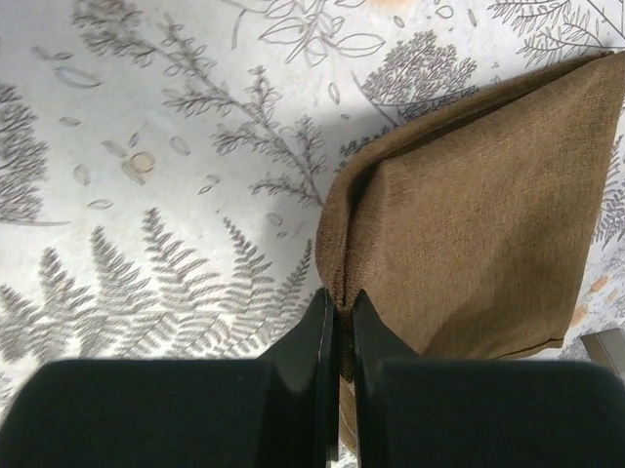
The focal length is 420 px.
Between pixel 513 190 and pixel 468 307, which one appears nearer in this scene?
pixel 513 190

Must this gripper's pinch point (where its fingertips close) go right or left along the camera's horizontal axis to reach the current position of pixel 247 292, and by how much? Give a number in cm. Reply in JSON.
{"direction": "left", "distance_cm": 4.2}

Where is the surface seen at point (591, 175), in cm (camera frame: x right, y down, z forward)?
(16.8, -3.5, 23.8)

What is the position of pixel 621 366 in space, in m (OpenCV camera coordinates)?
(0.164, 0.070, 0.206)

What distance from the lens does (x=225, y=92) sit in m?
0.152

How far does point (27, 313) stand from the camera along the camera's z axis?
16.8 cm

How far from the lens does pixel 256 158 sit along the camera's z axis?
0.558ft

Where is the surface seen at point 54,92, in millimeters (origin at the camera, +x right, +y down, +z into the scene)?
(-78, -43, 134)

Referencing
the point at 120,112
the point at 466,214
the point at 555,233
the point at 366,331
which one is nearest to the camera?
the point at 366,331

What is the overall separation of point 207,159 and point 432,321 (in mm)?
169

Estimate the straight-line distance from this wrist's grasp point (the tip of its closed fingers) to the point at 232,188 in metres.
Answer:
0.063

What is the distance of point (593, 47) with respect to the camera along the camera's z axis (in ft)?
0.682

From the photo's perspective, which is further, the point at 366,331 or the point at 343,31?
the point at 343,31

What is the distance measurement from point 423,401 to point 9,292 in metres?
0.175

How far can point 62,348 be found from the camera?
182 millimetres

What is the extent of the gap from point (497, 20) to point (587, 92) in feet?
0.237

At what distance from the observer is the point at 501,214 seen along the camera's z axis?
9.18 inches

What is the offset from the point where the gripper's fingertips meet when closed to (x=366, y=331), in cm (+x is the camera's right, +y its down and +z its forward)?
(0.1, 0.3, -5.1)

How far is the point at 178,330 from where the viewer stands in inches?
7.88

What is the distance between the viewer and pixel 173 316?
0.195m

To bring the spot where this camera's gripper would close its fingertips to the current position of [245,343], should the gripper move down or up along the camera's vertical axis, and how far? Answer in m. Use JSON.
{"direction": "down", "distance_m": 0.037}

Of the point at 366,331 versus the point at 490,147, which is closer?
the point at 366,331

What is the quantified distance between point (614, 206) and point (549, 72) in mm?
162

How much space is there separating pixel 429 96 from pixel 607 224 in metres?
0.229

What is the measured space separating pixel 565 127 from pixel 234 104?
0.175 m

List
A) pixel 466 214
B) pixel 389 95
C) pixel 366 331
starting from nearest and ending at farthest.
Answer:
pixel 366 331 → pixel 389 95 → pixel 466 214

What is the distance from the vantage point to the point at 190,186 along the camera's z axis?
16.6 cm
